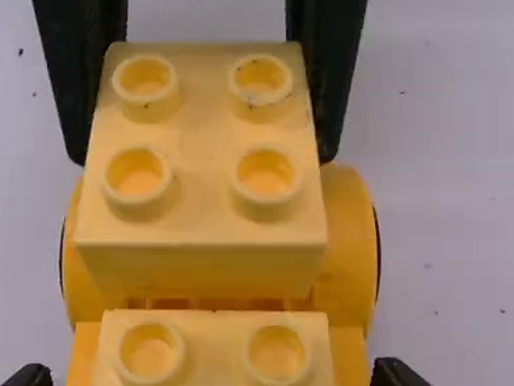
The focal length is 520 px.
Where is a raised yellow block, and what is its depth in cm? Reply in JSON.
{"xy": [202, 145], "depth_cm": 7.0}
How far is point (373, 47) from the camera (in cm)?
16.4
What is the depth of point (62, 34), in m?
0.071
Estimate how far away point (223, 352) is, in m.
0.065
